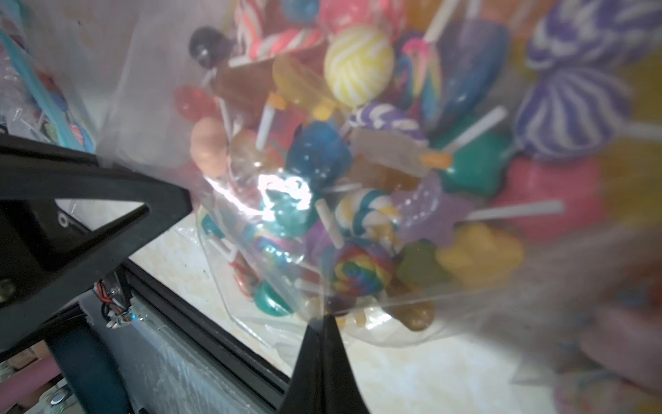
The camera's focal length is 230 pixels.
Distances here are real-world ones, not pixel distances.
Quick check: how far is pixel (519, 309) from pixel (495, 346)?
About 2.0 cm.
Guess how far pixel (272, 27) is from the lens.
About 7.5 cm.
If you measured from the camera, would pixel (87, 267) or pixel (320, 384) be closer?
Pixel (320, 384).
Need depth of pixel (352, 72) from the camera.
About 6.4 cm.
Give me the difference in range between pixel (65, 84) and pixel (519, 309), the first being farther.
About 15.8 cm.
From the camera's point of view, is pixel (495, 346) more than 5 cm away?
Yes.
